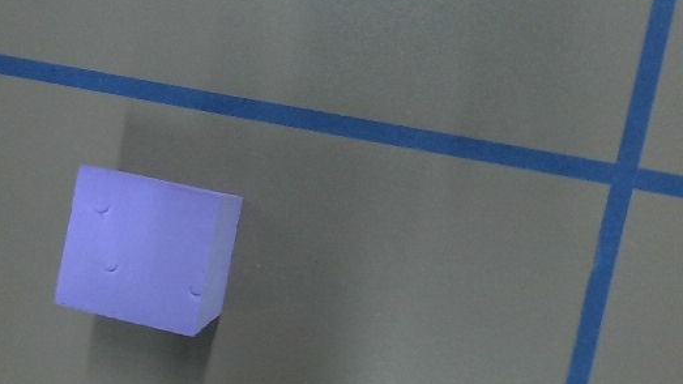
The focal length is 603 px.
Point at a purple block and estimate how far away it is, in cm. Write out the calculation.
Location: (148, 248)
Endpoints: (134, 323), (161, 181)
Apparent size = √((161 - 134)² + (323 - 181)²) = 145 px
True size ≈ 6.0 cm
Distance = focal length · true size / apparent size = 603 · 6.0 / 145 = 25.0 cm
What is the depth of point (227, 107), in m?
0.300
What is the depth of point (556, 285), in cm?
28.4
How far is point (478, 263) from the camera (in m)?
0.288
